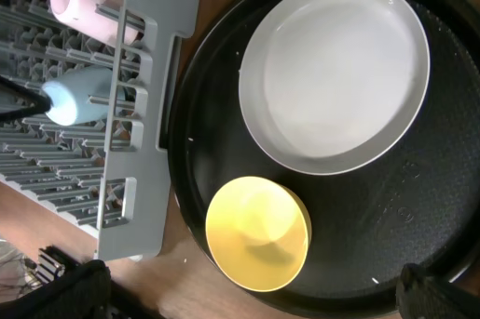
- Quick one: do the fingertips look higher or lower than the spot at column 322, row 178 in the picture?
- Lower
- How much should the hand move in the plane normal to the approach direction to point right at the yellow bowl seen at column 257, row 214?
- 0.005 m to the right, 0.129 m down
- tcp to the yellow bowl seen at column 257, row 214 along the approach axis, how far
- Approx. 0.231 m
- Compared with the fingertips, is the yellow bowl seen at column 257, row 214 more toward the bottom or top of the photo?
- Top
